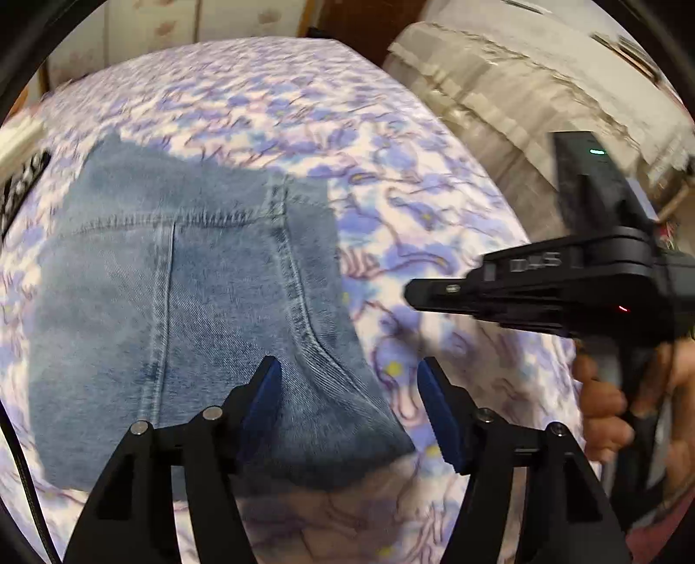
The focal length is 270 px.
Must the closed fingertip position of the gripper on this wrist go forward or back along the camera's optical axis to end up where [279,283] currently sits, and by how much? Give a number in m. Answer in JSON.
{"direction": "forward", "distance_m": 0.041}

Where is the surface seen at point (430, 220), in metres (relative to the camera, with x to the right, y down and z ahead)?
(0.085, -0.074, 0.256)

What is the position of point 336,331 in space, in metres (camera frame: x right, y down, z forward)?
(-0.006, 0.024, 0.170)

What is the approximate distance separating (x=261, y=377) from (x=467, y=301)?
0.102m

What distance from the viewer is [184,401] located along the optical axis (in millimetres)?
120

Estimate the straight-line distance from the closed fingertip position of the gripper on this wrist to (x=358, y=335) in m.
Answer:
0.053

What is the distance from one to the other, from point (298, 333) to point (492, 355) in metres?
0.164

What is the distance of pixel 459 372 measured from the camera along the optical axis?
18.8cm

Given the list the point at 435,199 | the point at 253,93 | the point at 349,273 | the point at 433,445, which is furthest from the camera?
the point at 253,93

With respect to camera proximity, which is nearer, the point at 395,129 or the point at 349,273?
the point at 349,273

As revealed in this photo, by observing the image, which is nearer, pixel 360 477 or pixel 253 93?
pixel 360 477

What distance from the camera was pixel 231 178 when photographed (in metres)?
0.209

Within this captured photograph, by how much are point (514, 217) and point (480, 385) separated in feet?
0.826

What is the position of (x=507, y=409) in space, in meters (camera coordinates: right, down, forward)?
(0.136, 0.098, 0.182)

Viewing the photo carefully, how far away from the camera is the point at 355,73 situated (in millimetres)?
456

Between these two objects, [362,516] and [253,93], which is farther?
[253,93]

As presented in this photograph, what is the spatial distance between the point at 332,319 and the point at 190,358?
0.093m

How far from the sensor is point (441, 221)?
0.260 metres

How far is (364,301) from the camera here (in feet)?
0.644

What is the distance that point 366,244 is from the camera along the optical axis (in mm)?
220

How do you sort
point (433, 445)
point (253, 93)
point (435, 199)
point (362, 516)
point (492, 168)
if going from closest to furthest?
point (362, 516) < point (433, 445) < point (435, 199) < point (253, 93) < point (492, 168)

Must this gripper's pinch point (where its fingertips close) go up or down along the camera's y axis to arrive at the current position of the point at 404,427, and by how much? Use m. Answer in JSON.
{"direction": "down", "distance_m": 0.055}

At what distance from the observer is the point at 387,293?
8.03 inches

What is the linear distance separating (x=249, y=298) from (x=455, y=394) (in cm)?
13.0

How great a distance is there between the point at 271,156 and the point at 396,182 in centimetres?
13.7

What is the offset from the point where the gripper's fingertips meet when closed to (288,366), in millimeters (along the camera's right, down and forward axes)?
(-33, 7, 18)

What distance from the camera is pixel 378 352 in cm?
18.2
